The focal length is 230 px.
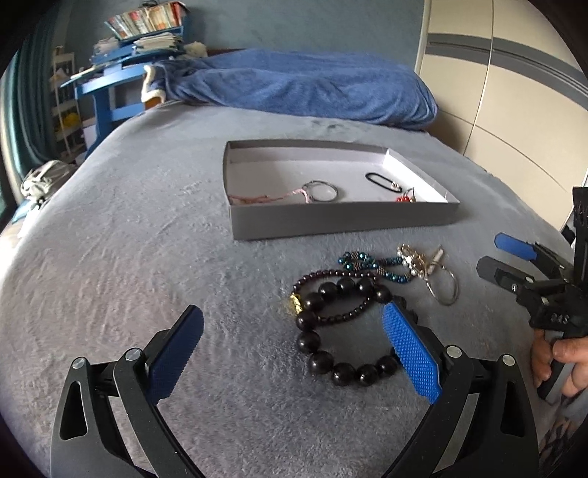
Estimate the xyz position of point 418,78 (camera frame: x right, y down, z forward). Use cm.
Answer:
(63.3, -83.9, 80.0)

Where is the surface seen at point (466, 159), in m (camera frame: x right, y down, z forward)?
(0.723, -0.352, 0.696)

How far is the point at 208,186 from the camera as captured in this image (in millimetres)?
263

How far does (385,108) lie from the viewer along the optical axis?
0.806 meters

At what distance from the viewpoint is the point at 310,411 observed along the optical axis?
97 mm

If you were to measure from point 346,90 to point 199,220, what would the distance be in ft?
3.193

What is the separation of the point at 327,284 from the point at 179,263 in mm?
117

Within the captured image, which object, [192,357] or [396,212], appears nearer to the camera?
[192,357]

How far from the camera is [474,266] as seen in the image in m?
0.202

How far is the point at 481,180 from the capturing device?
1.652ft

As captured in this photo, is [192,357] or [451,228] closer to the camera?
[192,357]

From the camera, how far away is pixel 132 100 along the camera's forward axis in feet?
3.774

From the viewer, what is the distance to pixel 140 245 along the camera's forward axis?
0.567 feet

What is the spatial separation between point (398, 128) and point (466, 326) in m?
0.981

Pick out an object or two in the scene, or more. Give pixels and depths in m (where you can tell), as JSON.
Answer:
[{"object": "blue duvet", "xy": [312, 88], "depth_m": 0.792}, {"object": "thin dark bead bracelet", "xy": [331, 279]}, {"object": "blue bead strand", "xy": [368, 263]}, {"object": "silver ring bracelet", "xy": [323, 191]}, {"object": "silver hoop", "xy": [445, 291]}, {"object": "grey shallow box", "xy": [331, 221], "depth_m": 0.201}]

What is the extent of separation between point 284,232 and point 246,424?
0.151 m

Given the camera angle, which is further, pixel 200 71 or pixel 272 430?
pixel 200 71

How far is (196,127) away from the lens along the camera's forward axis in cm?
48.6
